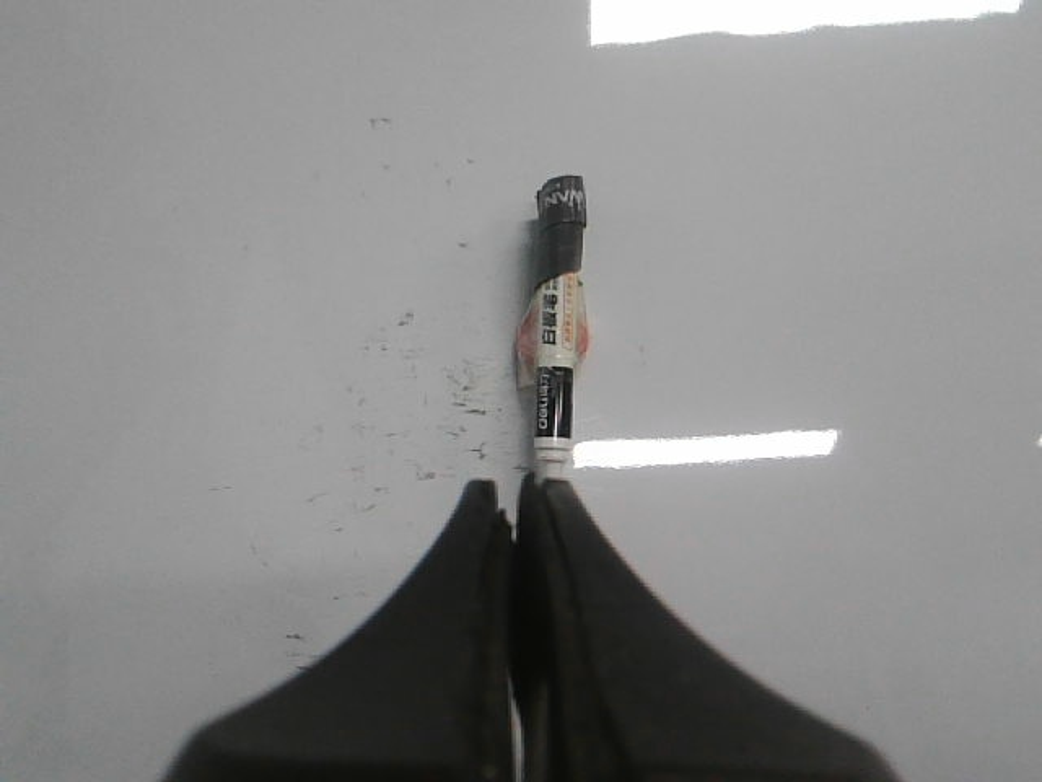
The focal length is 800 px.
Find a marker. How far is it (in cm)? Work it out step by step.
Pixel: (551, 338)
Edge pixels: (521, 328), (586, 328)
Apparent size = 586 - 521 = 65 px
True size ≈ 2.7 cm
Distance from the camera = focal length × true size / apparent size = 800 × 2.7 / 65 = 33.2 cm
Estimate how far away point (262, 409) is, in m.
0.336
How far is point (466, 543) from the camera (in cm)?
10.2
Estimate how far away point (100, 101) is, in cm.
36.1
